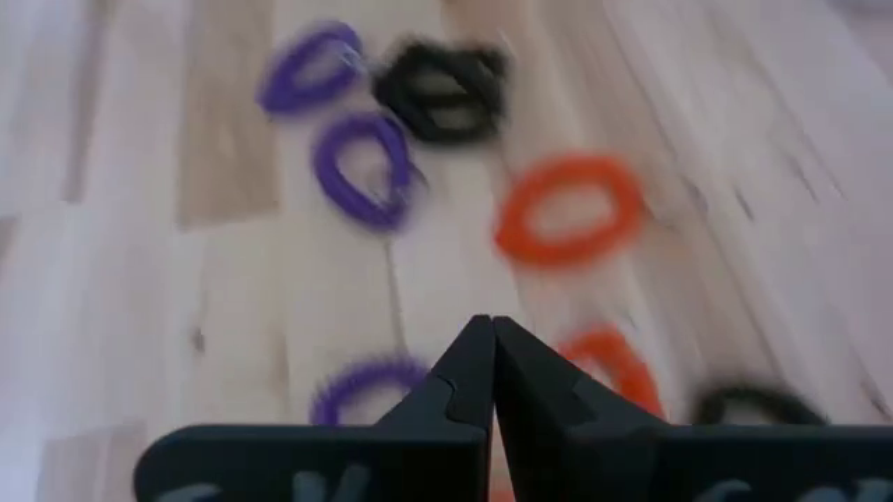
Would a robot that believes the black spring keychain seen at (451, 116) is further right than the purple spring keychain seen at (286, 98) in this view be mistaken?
no
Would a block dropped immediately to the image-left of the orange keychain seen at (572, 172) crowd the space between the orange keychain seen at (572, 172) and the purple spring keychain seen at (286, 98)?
yes
